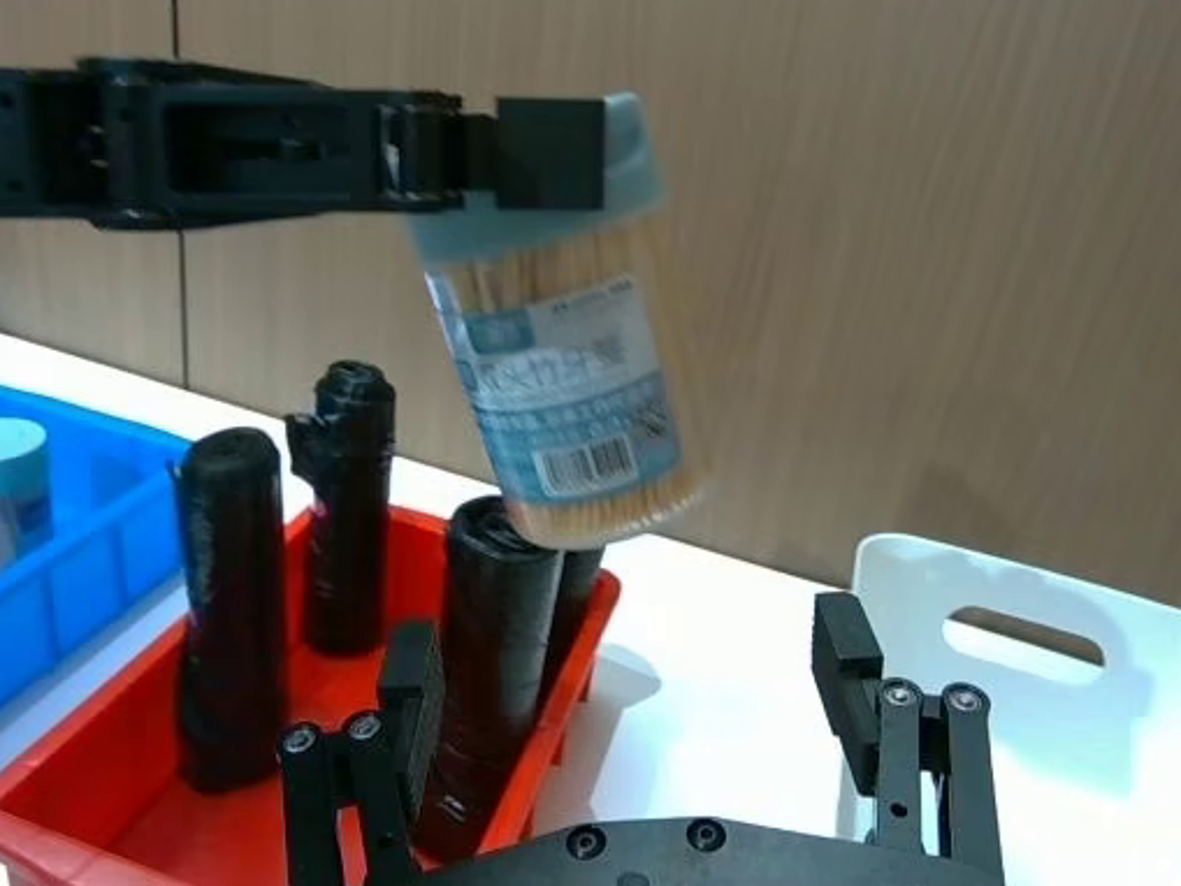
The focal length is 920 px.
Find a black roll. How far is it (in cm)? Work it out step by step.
Position in the image: (230, 676)
Opposite edges: (191, 611), (284, 611)
Span in the image = 284 - 191 = 93 px
True span: about 3.6 cm
Depth = focal length * true span / span in the image = 920 * 3.6 / 93 = 35.6 cm
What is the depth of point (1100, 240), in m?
0.511
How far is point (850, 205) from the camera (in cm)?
54.6
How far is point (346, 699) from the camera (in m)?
0.466
